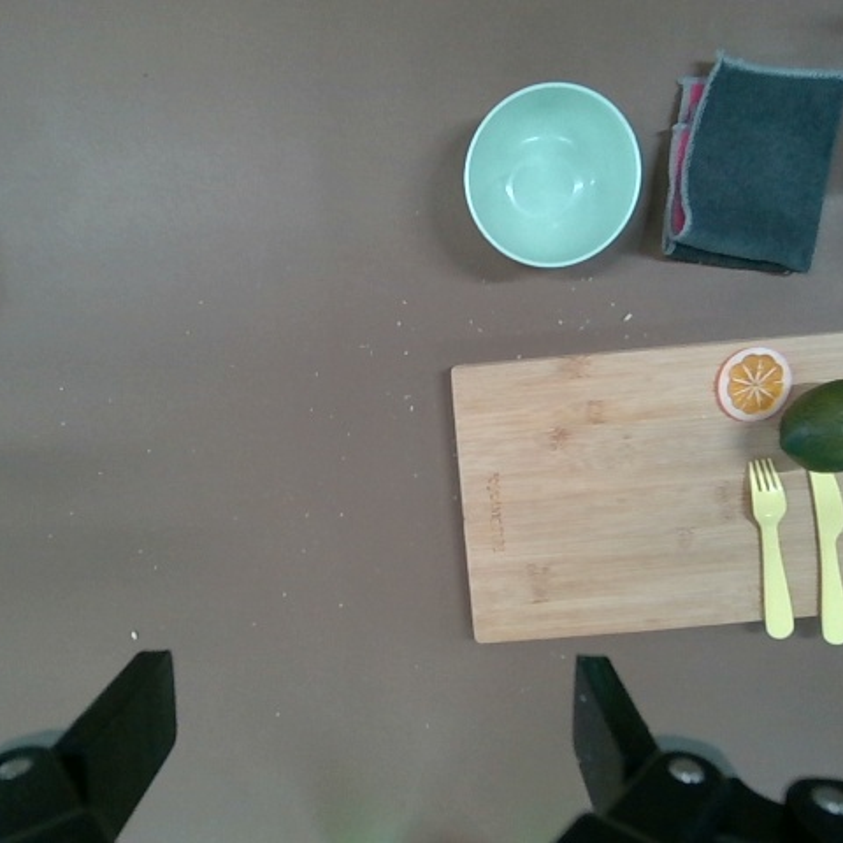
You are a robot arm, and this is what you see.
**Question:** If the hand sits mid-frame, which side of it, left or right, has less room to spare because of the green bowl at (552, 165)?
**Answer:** right

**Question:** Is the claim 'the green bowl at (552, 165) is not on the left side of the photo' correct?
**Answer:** yes

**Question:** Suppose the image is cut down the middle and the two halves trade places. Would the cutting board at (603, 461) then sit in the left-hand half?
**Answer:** yes

